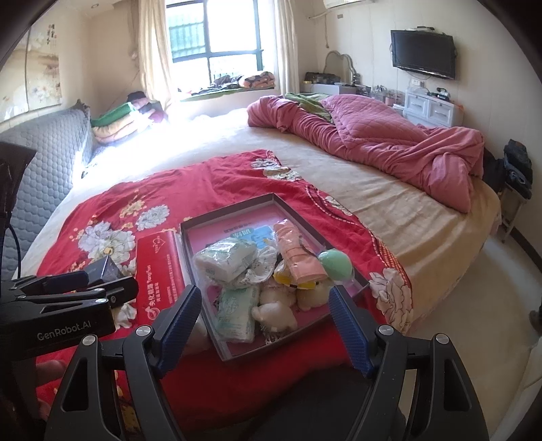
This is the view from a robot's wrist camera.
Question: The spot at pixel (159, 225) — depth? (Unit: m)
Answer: 0.459m.

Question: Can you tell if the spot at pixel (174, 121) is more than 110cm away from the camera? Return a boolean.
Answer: True

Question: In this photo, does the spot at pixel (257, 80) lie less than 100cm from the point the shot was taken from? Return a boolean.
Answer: False

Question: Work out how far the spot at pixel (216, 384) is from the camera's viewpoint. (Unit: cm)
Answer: 20.7cm.

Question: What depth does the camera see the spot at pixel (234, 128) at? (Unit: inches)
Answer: 45.8in.

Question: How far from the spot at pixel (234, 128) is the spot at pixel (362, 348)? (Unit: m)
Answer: 1.311m.

